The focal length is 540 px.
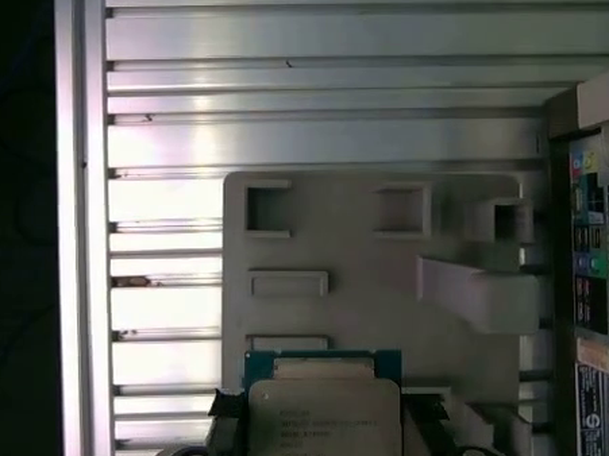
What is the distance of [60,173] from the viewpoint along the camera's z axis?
1.260ft

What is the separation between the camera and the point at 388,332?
1.288 feet

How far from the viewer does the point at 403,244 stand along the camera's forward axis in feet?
1.28

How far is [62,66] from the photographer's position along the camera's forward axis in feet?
1.26

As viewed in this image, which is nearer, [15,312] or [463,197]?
[463,197]

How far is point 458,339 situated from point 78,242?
0.29 metres

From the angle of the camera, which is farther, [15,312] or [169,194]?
[15,312]

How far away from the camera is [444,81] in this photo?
39.9 cm

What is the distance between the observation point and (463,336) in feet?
1.30

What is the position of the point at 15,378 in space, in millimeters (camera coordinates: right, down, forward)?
(-643, 335, 1175)

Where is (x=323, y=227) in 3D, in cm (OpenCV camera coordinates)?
(1.3, -0.1, 38.8)

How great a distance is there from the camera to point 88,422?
0.39m

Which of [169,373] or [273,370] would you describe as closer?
[273,370]

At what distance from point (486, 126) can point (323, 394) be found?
0.31 metres

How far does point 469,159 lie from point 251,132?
16.3 cm

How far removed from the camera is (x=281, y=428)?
0.494ft

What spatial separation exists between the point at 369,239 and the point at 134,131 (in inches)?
7.43
